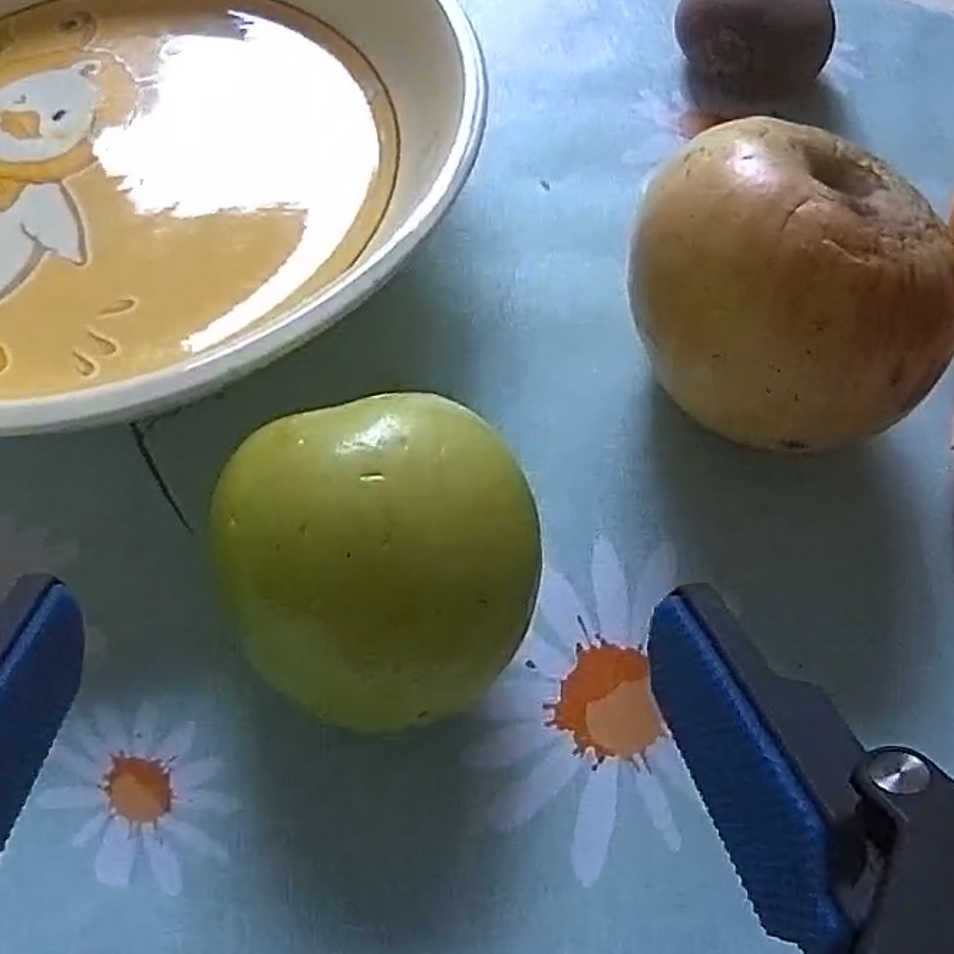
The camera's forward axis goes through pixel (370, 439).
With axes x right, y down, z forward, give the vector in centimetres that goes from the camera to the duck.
(-7.1, -5.4, 22.6)
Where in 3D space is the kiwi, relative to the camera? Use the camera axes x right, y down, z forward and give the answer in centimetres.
(11.7, -10.3, 23.6)
